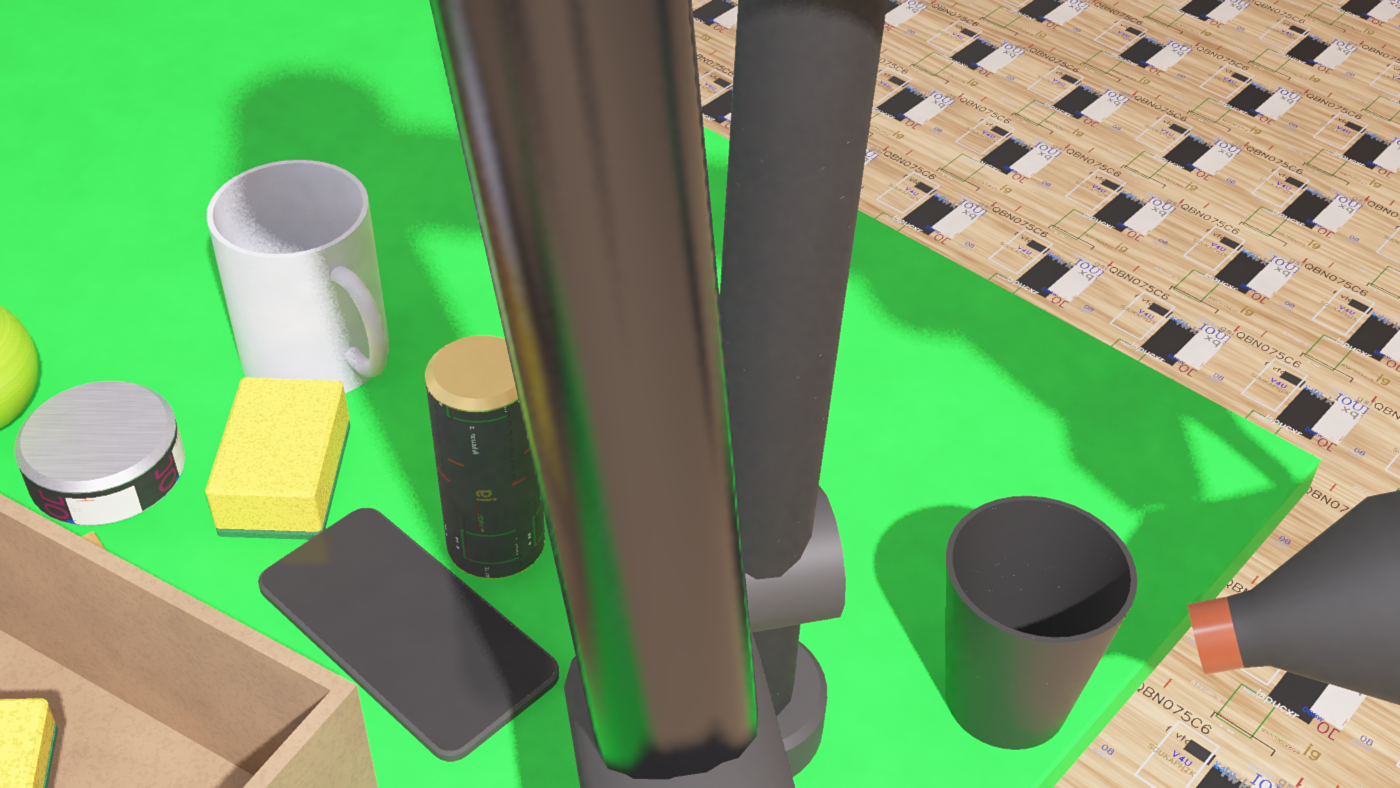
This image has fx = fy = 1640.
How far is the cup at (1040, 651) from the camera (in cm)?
80.3
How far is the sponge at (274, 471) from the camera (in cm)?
94.6
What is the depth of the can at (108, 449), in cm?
83.5
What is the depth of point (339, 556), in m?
0.87
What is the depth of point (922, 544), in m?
0.90
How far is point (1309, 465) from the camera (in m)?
0.95
